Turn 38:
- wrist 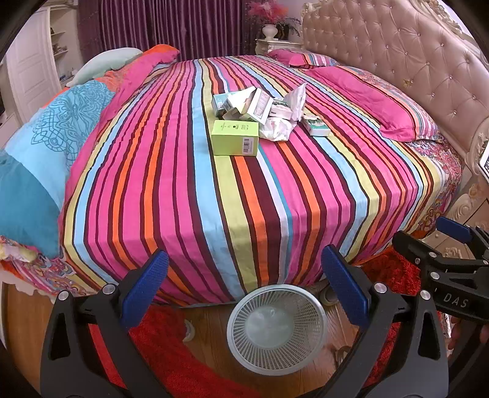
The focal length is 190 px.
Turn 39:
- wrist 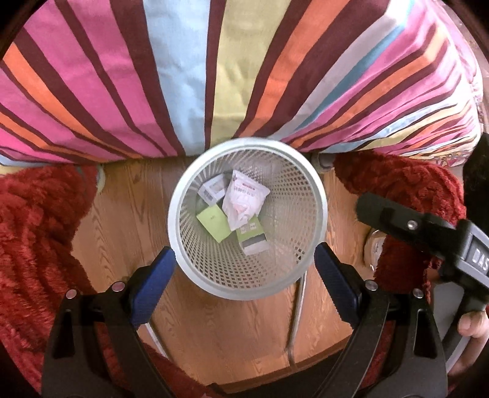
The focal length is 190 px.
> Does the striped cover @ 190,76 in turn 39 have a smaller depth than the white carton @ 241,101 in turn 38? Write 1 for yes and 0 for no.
1
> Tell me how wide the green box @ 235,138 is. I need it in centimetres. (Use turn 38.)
Approximately 8.6 cm
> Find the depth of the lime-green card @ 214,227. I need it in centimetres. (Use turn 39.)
Approximately 40.9 cm
